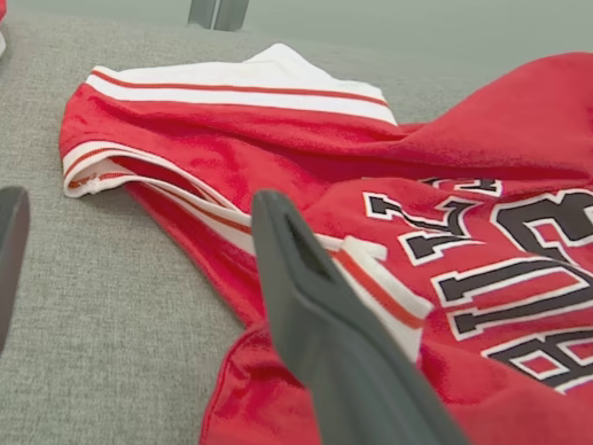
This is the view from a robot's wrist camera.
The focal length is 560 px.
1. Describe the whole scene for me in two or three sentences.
A red garment with white and red striped trim and black lettering outlined in white lies crumpled on a grey woven surface. Dark gripper fingers reach into the view, one of them over the garment. Behind the grey surface is a plain pale grey-green area.
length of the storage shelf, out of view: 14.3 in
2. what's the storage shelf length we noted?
14.3 in
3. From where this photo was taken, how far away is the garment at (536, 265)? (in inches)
About 9.7 inches
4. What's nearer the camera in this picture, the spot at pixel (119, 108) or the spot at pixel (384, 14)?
The spot at pixel (119, 108)
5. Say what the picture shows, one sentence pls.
A wrist or gripper camera view of a crumpled red jersey-like garment on a grey fabric surface, with dark gripper fingers in front.
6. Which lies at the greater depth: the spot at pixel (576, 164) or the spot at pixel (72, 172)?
The spot at pixel (576, 164)
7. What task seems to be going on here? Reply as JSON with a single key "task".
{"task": "handling a crumpled garment, possibly to pick it up or fold it"}
